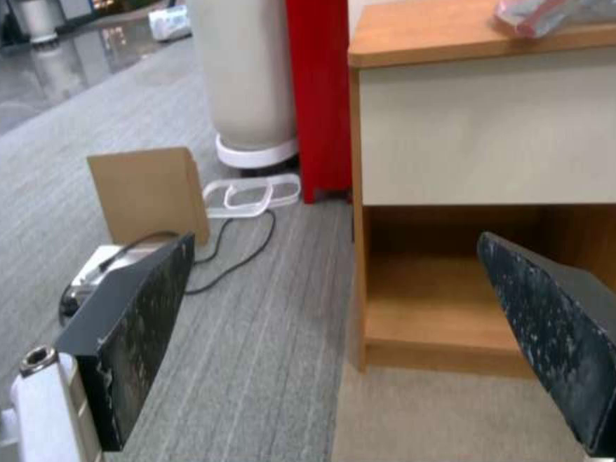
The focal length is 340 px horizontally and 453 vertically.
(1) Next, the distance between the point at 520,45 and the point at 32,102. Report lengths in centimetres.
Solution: 322.8 centimetres
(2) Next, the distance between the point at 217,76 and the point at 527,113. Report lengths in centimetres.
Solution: 88.4 centimetres
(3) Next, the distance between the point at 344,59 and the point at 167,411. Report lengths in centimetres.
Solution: 73.8 centimetres
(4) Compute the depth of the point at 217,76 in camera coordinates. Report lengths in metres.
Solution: 1.058 metres
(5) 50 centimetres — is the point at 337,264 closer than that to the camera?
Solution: no
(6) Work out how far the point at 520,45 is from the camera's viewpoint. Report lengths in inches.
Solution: 14.4 inches
